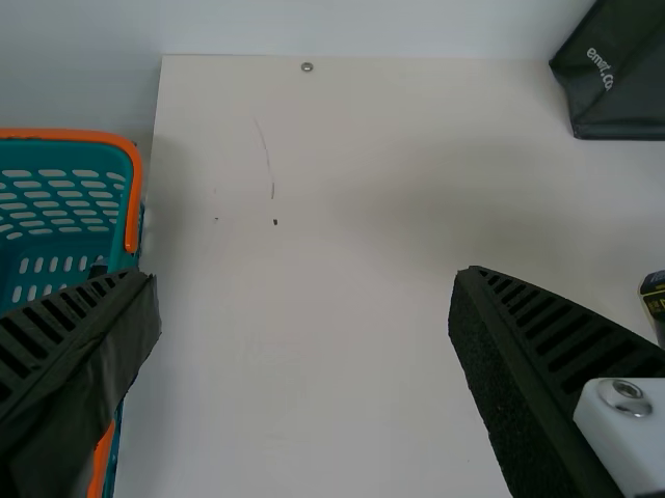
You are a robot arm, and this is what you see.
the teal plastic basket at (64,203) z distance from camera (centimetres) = 45.9
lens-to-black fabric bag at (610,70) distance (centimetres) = 42.3
